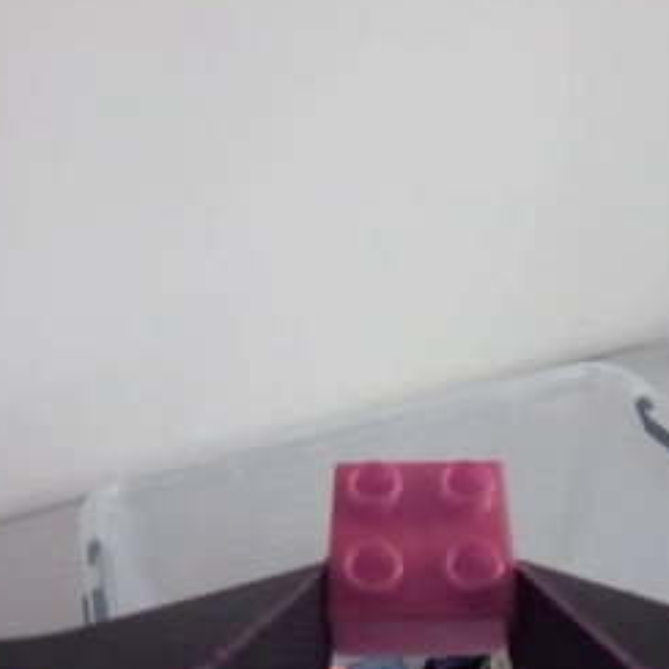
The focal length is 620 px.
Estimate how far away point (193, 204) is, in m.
0.422
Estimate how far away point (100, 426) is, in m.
0.471
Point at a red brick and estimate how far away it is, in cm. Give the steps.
Pixel: (423, 544)
Opposite edges: (420, 461), (420, 656)
Apparent span = 656 − 461 = 195 px
True span ≈ 3.5 cm
Depth = focal length × true span ÷ apparent span = 620 × 3.5 ÷ 195 = 11.1 cm
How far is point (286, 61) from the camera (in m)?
0.398
